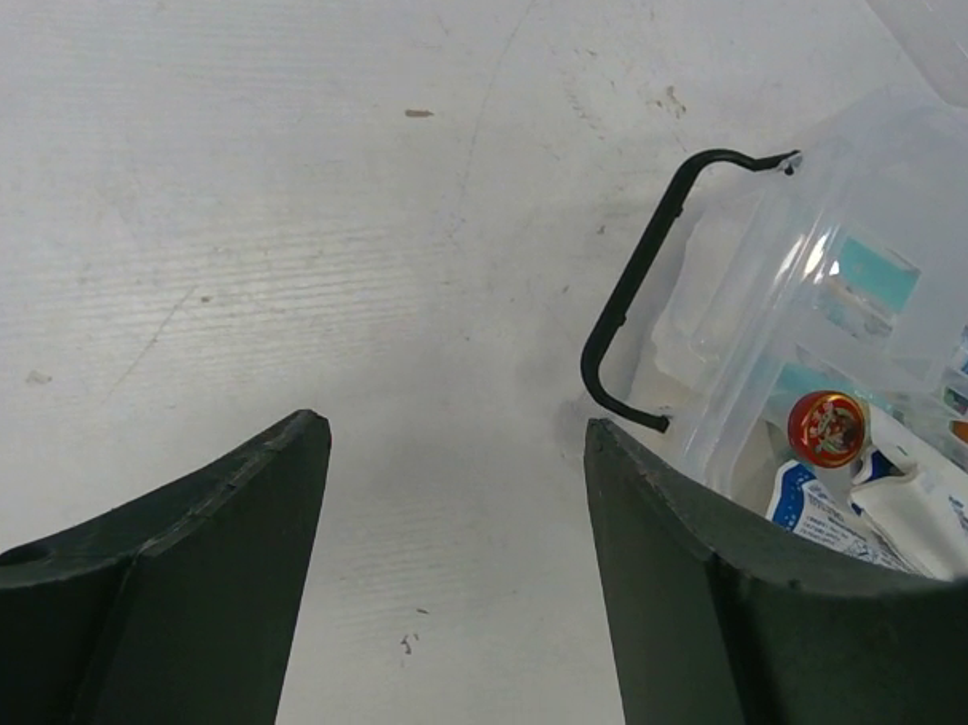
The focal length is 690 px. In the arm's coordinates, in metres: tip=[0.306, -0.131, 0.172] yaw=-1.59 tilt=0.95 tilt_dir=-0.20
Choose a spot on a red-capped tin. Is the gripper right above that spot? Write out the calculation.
Red-capped tin: at (830, 421)
Where the gripper would land: (381, 404)
Error right in the picture: about 0.134 m
Error up in the picture: about -0.002 m
Picture right, in the arm's axes = (cos(yaw), sin(yaw)) = (cos(-1.59), sin(-1.59)) = (-0.019, -1.000)
Picture up, in the arm's axes = (-sin(yaw), cos(yaw)) = (1.000, -0.019)
Move = error right * picture right + error up * picture up = 0.134 * (-0.019, -1.000) + (-0.002) * (1.000, -0.019) = (-0.005, -0.134) m
Goal = tip + move = (0.306, -0.131) + (-0.005, -0.134) = (0.301, -0.265) m
Length of the move = sqrt((-0.005)^2 + (-0.134)^2) = 0.134 m
Lined up (within 0.02 m)? 0.134 >= 0.02, so no
